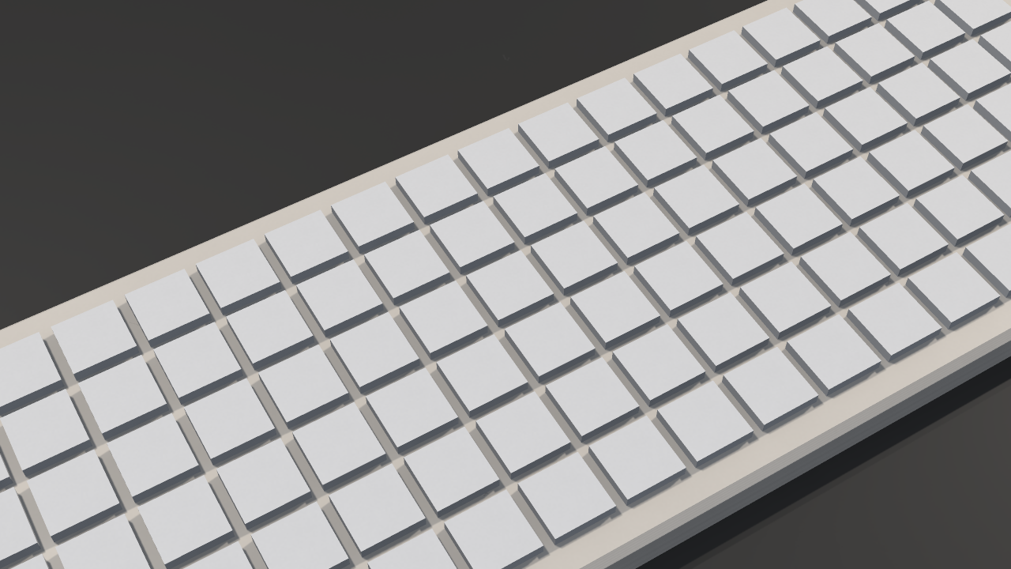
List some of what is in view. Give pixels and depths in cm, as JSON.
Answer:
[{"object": "keyboard", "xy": [545, 318], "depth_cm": 33.5}]

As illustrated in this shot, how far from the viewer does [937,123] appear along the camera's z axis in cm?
37.4

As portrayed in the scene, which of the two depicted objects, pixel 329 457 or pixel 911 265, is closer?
pixel 329 457

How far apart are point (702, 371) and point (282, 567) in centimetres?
10.8

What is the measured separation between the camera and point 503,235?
351 mm

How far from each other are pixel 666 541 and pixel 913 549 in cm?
5.9

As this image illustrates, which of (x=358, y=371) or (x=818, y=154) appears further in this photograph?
(x=818, y=154)

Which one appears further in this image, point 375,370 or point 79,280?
point 79,280

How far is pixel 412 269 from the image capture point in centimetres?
34.5

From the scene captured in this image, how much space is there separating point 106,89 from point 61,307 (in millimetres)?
91

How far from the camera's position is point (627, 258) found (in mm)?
347

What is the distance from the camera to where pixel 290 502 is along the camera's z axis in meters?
0.31

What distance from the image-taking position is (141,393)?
1.058 ft

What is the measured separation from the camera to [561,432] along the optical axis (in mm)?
316

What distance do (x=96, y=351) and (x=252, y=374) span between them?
3.8cm

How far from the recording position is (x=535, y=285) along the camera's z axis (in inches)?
13.44

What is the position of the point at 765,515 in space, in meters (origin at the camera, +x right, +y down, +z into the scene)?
(0.061, 0.054, 0.322)

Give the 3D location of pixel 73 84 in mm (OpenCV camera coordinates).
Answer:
(-129, -59, 407)
